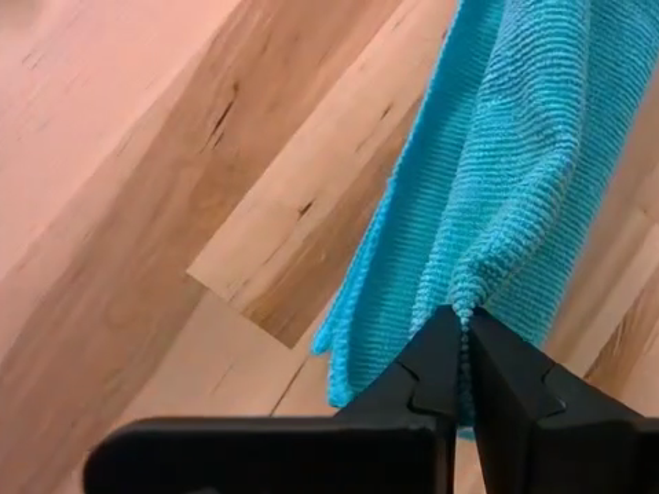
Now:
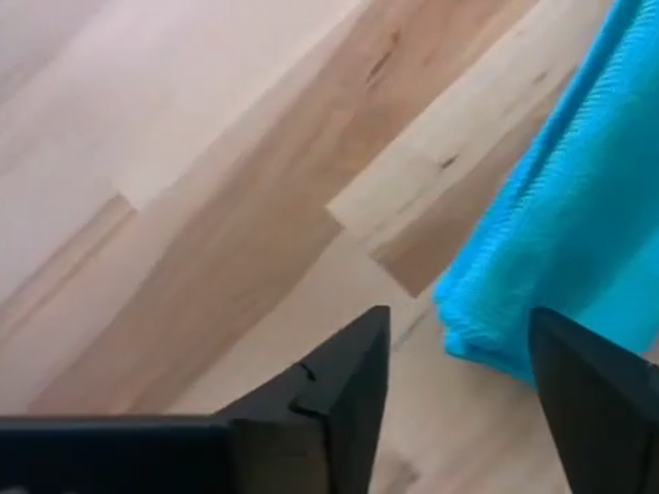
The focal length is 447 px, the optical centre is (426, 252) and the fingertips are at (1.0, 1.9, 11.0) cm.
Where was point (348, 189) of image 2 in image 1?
[207, 248]
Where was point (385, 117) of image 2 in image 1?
[236, 169]
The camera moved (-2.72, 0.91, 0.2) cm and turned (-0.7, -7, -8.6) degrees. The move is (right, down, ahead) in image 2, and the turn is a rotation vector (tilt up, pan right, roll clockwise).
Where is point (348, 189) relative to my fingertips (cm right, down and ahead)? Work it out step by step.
Match in image 1: (207, 248)
Lens distortion: small
Without the rotation = (207, 248) rotated by (0.7, 7, 8.6) degrees = (274, 216)
Shift in x = 274 - 348 = -74 px
Pixels from centre = 274 - 426 = -152 px
Depth = (focal length * move right - pixels from centre * move ahead) / shift = (447 * (-2.72) - (-152) * 0.2) / (-74) = (-1215.84 - (-30.4)) / (-74) = -1185.44 / (-74) = 16.0 cm
Right of the camera = (x - centre x) * depth / focal length = (348 - 426) * 16.0 / 447 = -2.8 cm
Down from the camera = (y - centre y) * depth / focal length = (189 - 252) * 16.0 / 447 = -2.3 cm
From the fingertips = (right, down, depth) - fingertips = (-2.8, -2.3, 16.0) - (1.0, 1.9, 11.0) = (-3.8, -4.2, 5.0) cm
Between the fingers? no
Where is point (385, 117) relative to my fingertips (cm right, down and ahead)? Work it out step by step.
Match in image 1: (236, 169)
Lens distortion: small
Without the rotation = (236, 169) rotated by (0.7, 7, 8.6) degrees = (311, 144)
Shift in x = 311 - 385 = -74 px
Pixels from centre = 311 - 426 = -115 px
Depth = (focal length * move right - pixels from centre * move ahead) / shift = (447 * (-2.72) - (-115) * 0.2) / (-74) = (-1215.84 - (-23)) / (-74) = -1192.84 / (-74) = 16.1 cm
Right of the camera = (x - centre x) * depth / focal length = (385 - 426) * 16.1 / 447 = -1.5 cm
Down from the camera = (y - centre y) * depth / focal length = (117 - 252) * 16.1 / 447 = -4.9 cm
From the fingertips = (right, down, depth) - fingertips = (-1.5, -4.9, 16.1) - (1.0, 1.9, 11.0) = (-2.5, -6.8, 5.1) cm
Between the fingers? no
